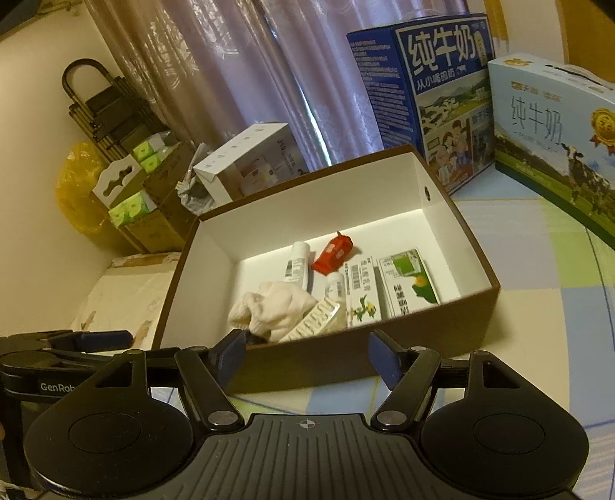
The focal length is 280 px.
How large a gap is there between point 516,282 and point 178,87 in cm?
179.0

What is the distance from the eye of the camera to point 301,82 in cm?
115.9

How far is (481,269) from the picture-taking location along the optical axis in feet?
0.68

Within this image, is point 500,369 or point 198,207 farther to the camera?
point 198,207

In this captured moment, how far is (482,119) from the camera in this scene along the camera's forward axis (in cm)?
35.3

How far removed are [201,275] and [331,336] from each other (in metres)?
0.26

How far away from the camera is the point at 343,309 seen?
319 mm

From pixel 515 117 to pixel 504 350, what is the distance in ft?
1.10

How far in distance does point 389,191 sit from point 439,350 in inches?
9.54

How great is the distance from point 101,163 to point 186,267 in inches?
52.11

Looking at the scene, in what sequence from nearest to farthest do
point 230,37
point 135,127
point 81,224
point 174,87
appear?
point 230,37 < point 81,224 < point 174,87 < point 135,127

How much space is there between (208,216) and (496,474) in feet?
1.48

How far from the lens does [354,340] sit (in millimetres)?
220

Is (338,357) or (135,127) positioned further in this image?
(135,127)

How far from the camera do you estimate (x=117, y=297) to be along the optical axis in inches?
45.64

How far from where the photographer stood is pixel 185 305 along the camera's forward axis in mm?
348

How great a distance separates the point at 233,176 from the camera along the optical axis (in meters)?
0.49

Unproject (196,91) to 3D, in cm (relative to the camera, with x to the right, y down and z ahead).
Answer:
(-63.0, -99.0, 132.3)

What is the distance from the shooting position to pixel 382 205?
417 millimetres

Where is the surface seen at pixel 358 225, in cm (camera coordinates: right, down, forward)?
(8.1, -6.3, 44.6)

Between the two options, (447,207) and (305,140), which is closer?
(447,207)

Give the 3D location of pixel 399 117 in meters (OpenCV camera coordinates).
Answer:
(0.122, -0.196, 0.329)

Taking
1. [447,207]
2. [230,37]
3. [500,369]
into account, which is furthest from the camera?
[230,37]
